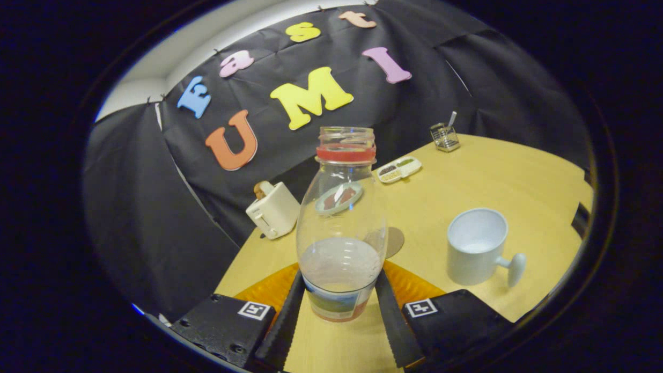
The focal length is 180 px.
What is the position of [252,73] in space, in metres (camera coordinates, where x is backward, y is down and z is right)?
(-0.715, -0.745, -0.453)

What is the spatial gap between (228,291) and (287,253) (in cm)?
25.9

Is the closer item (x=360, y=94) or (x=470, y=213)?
(x=470, y=213)

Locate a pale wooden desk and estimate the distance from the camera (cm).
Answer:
(472,177), 37.2 cm

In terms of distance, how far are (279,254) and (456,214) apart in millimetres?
489

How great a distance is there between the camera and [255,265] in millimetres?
466

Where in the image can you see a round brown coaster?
(394, 241)

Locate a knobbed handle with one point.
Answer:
(516, 270)

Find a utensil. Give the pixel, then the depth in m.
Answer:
[445,136], 0.554 m

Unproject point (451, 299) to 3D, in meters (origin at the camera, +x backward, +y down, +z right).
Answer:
(-0.056, 0.068, 0.063)

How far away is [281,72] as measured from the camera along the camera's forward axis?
0.723 meters

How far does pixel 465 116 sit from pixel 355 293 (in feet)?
3.822

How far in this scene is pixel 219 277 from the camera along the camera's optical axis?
670 mm

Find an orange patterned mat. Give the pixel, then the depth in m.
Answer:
[268, 287], 0.091 m

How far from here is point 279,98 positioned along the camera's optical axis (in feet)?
2.479

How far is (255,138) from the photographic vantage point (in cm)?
79.2

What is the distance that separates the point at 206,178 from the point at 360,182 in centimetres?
101.4

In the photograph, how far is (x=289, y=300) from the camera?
81mm

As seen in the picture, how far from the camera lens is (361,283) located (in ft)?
0.314

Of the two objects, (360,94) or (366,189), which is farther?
(360,94)

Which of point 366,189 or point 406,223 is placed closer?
point 366,189

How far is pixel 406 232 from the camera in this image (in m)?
0.339
